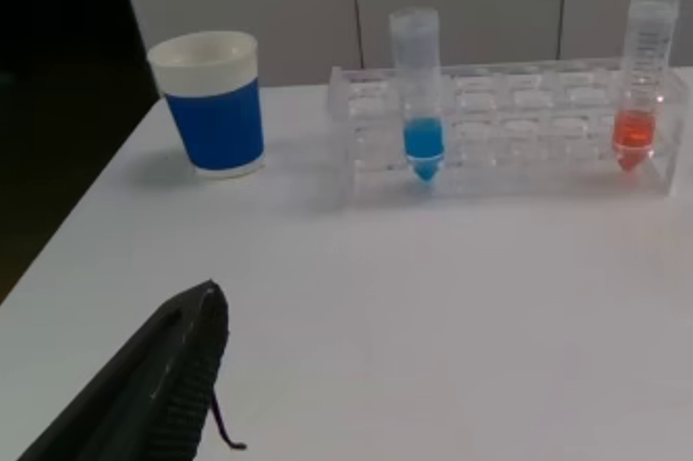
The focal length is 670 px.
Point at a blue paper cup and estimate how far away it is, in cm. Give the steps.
Position in the image: (204, 63)
Edges: (201, 34), (211, 177)
Apparent size = sqrt((211 - 201)**2 + (177 - 34)**2) = 143 px
Real size ~ 10.6 cm
Distance from the camera = focal length * real size / apparent size = 670 * 10.6 / 143 = 49.7 cm
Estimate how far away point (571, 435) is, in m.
0.315
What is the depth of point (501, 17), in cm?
128.7
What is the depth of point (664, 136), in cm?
45.7
